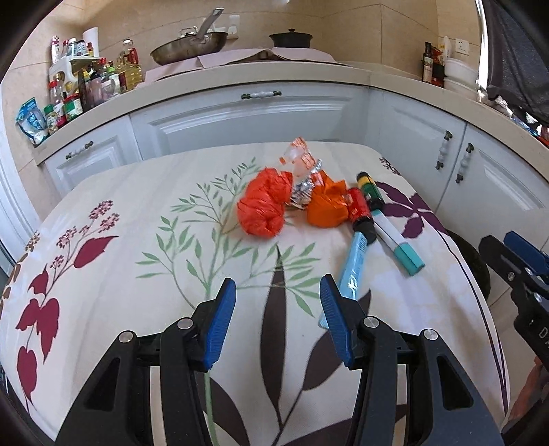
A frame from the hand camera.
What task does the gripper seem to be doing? It seems to be reaching for the small objects on the table, perhaps to pick one up.
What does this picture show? Dark gripper fingers reach over a white table with a leaf pattern, where a cluster of small colourful objects lies in front of a curved kitchen counter with pans and bottles on it.
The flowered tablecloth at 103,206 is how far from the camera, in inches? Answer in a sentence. Looking through the camera, the flowered tablecloth at 103,206 is about 10.8 inches away.
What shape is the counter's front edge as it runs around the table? Curved, like an arc
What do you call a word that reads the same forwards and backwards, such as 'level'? A word that reads the same in both directions is called a palindrome.
